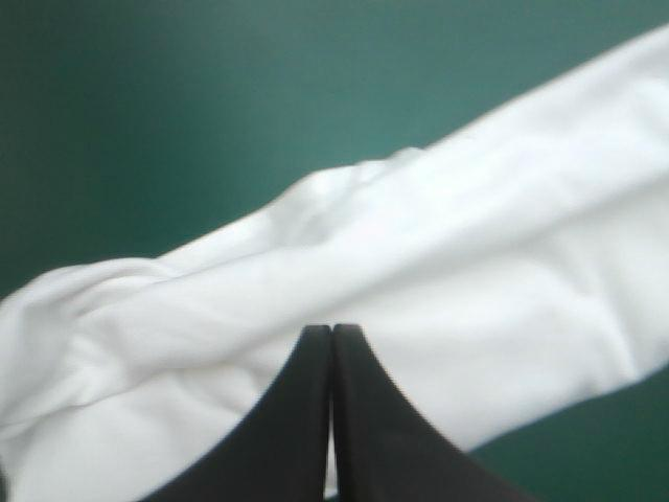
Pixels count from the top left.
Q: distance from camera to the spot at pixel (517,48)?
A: 10.0 inches
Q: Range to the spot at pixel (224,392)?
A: 9.7 inches
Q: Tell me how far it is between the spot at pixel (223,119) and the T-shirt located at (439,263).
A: 5.0 inches
